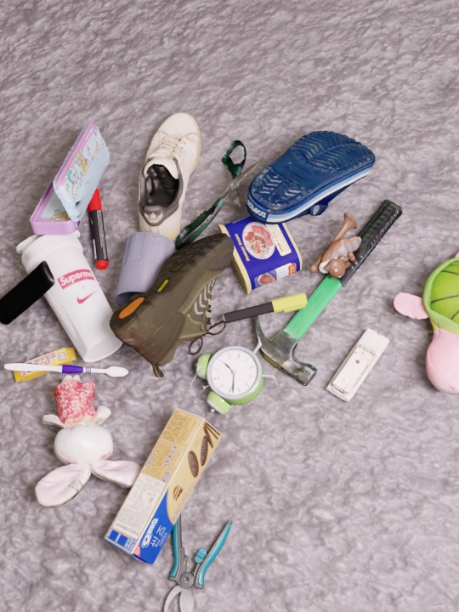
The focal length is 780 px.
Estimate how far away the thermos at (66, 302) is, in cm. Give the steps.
Edge pixels: (44, 235), (99, 361)
Real size across the line of sight ≈ 21.1 cm
Size in pixels = √((99 - 44)² + (361 - 235)²) = 137 px
Distance = focal length × real size / size in pixels = 780 × 21.1 / 137 = 120.1 cm
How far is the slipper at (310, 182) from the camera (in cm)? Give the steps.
Edge pixels: (257, 219), (353, 139)
Real size across the line of sight ≈ 19.2 cm
Size in pixels = √((353 - 257)² + (219 - 139)²) = 125 px
Distance = focal length × real size / size in pixels = 780 × 19.2 / 125 = 119.8 cm
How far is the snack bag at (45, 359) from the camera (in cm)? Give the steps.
Edge pixels: (13, 377), (75, 351)
Real size across the line of sight ≈ 10.3 cm
Size in pixels = √((75 - 13)² + (377 - 351)²) = 67 px
Distance = focal length × real size / size in pixels = 780 × 10.3 / 67 = 119.9 cm
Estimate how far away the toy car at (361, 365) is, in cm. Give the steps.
Edge pixels: (379, 333), (336, 396)
Real size across the line of sight ≈ 10.9 cm
Size in pixels = √((379 - 336)² + (396 - 333)²) = 76 px
Distance = focal length × real size / size in pixels = 780 × 10.9 / 76 = 111.9 cm
